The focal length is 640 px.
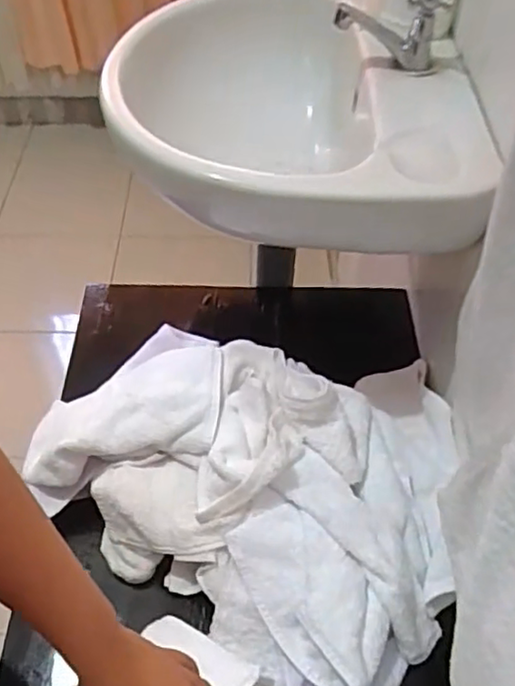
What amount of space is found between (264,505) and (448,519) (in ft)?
0.58

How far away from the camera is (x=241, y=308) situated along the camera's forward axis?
0.98 metres

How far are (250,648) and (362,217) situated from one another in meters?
0.44

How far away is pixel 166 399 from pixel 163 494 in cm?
10.3

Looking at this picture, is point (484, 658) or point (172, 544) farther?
point (172, 544)

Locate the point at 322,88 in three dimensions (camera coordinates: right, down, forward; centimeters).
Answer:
(7.8, -31.1, 83.2)

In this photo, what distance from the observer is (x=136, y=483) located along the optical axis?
66.3 cm

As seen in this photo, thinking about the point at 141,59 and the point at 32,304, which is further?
the point at 32,304

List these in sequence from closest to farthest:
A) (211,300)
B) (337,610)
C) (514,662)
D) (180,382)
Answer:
(514,662), (337,610), (180,382), (211,300)

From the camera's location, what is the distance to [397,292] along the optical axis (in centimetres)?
99.9

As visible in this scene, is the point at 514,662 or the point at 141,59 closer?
the point at 514,662

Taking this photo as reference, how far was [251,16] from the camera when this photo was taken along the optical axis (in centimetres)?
81.1

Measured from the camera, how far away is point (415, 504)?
70.7 centimetres

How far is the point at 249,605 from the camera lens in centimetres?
61.4

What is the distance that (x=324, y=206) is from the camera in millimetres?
636

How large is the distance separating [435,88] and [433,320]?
0.36 m

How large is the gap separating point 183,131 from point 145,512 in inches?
21.67

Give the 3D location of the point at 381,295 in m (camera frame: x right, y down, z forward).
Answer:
(0.186, -0.069, 1.002)

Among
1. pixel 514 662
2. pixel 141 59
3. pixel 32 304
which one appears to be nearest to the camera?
pixel 514 662

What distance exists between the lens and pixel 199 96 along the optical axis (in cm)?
88.6

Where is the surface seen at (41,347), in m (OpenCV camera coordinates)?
(-0.756, 0.016, 2.190)

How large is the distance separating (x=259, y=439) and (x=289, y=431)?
1.61 inches

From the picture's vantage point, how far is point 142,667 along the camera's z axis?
425mm
